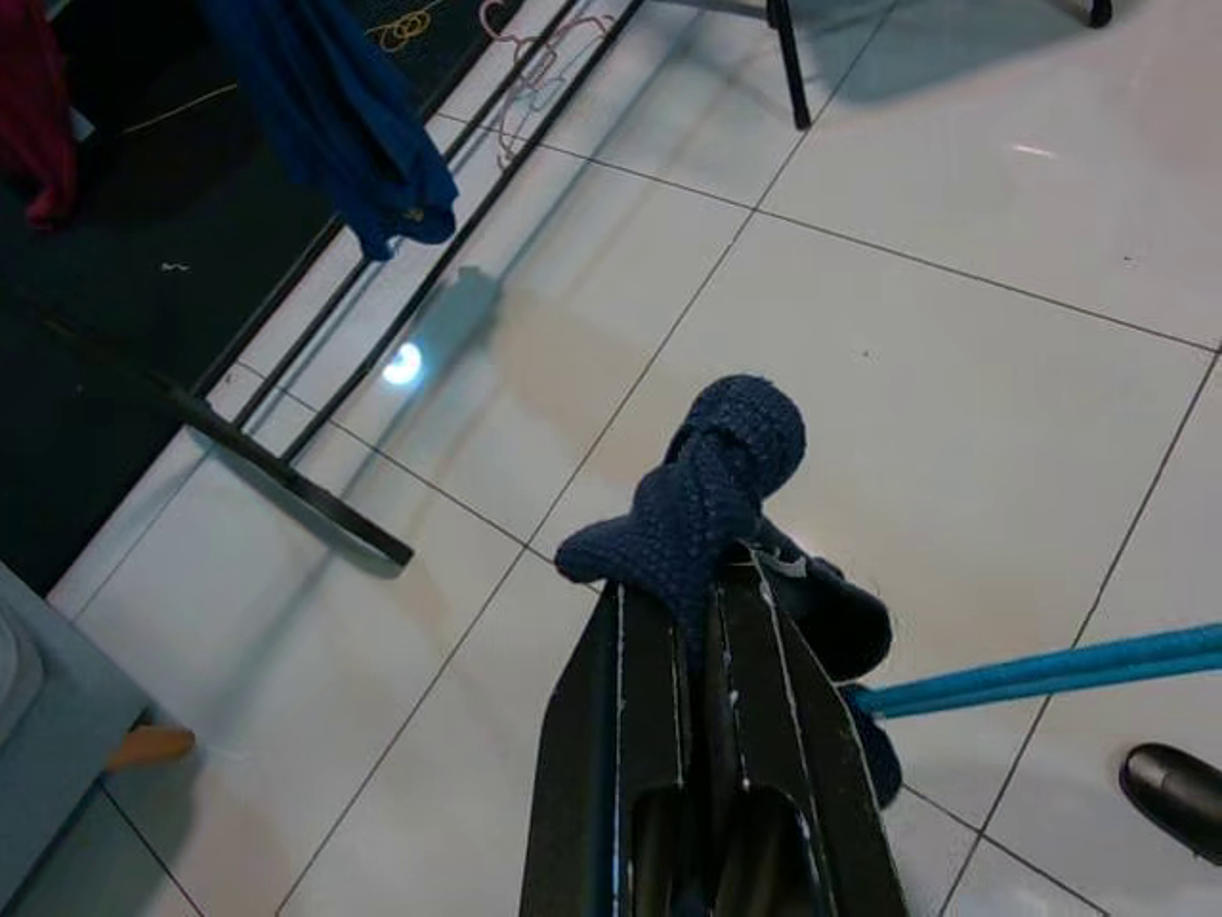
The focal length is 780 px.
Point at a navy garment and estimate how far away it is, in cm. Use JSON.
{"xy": [333, 106], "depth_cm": 84.0}
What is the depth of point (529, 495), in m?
1.008
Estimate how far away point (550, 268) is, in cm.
115.0
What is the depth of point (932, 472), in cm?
88.3
